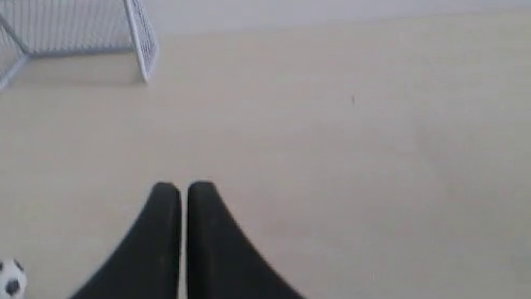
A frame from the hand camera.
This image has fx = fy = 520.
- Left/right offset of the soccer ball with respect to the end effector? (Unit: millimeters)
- 126 mm left.
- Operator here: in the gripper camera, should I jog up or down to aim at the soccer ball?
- Down.
